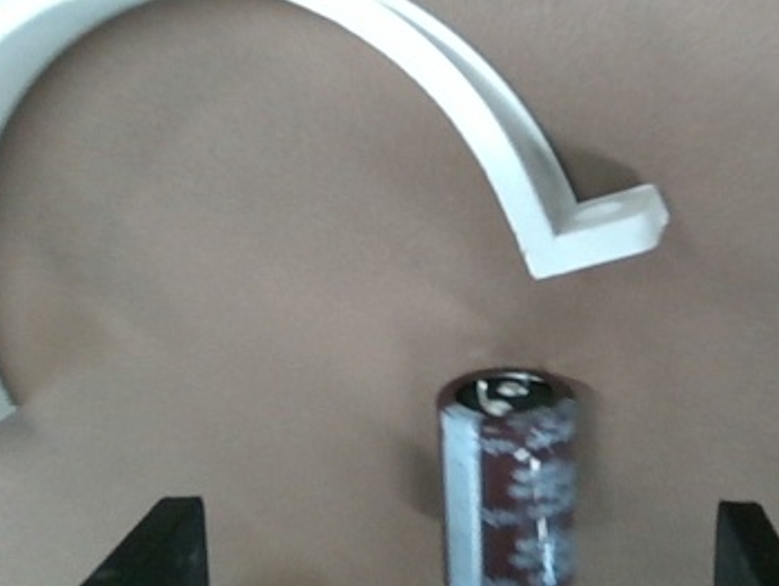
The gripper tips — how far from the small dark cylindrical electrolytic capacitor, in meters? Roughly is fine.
0.02 metres.

